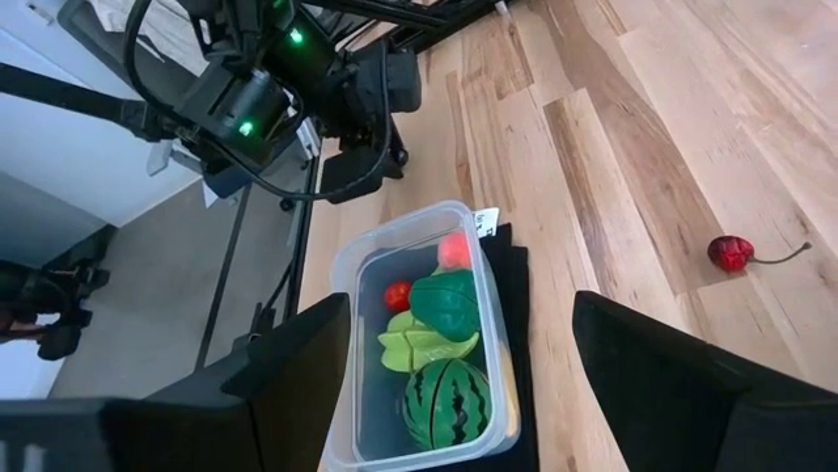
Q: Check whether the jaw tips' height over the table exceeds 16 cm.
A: yes
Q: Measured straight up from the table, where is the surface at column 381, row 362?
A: 3.5 cm
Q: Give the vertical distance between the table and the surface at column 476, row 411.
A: 6.0 cm
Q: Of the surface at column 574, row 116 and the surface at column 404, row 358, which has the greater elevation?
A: the surface at column 404, row 358
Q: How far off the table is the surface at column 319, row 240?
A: 0.0 cm
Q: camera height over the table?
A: 30.1 cm
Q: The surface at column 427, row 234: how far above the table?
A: 6.9 cm
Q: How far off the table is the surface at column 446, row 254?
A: 6.6 cm
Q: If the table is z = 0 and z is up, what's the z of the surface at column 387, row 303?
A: 3.9 cm
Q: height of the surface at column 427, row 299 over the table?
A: 7.7 cm
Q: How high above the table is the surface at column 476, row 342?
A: 4.6 cm
